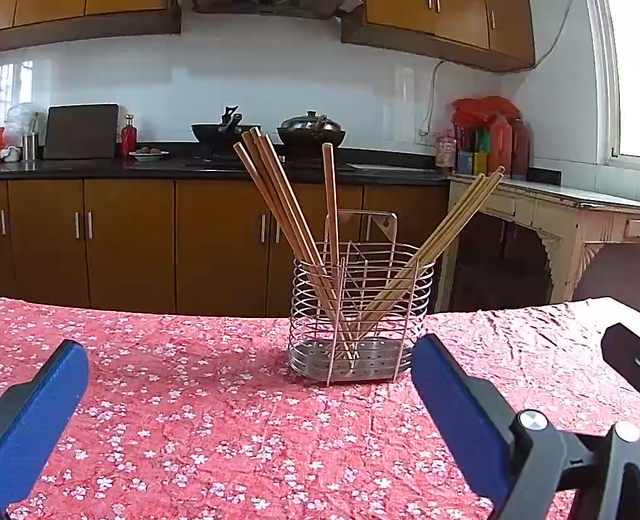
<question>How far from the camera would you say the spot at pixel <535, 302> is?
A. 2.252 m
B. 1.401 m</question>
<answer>B</answer>
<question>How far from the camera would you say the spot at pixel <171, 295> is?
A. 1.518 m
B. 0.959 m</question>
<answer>A</answer>
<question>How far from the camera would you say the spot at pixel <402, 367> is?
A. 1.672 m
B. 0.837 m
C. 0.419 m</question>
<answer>C</answer>
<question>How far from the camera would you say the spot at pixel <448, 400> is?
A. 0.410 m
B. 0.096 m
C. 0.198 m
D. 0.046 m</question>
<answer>B</answer>
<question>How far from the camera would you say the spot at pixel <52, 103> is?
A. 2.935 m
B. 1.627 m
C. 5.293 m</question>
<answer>B</answer>
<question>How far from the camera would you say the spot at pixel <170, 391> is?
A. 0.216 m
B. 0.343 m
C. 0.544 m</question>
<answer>B</answer>
